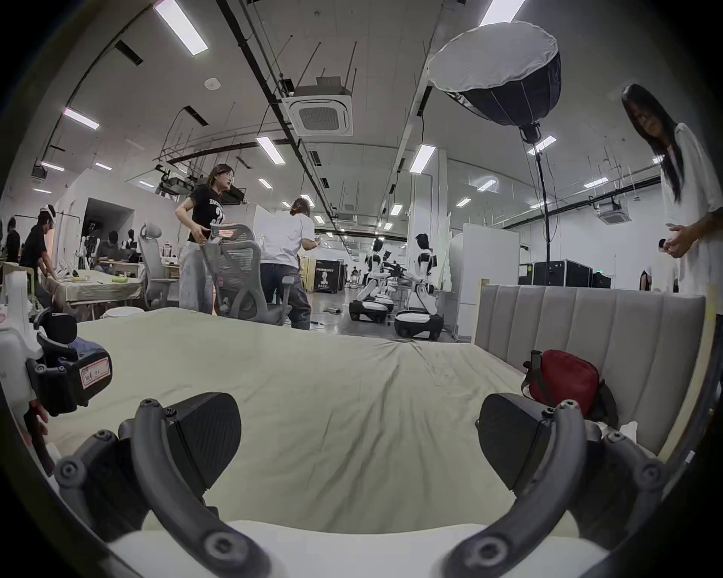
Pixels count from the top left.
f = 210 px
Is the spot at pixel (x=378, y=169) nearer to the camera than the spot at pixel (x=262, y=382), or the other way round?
The spot at pixel (x=262, y=382)
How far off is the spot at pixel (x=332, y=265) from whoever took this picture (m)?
7.31 meters
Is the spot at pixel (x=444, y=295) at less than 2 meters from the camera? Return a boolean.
False
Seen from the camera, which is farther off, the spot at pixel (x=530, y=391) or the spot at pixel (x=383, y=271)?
The spot at pixel (x=383, y=271)
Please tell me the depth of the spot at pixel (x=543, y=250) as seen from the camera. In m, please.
5.24 meters
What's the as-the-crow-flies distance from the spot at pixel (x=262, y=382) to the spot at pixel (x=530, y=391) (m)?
0.79 meters
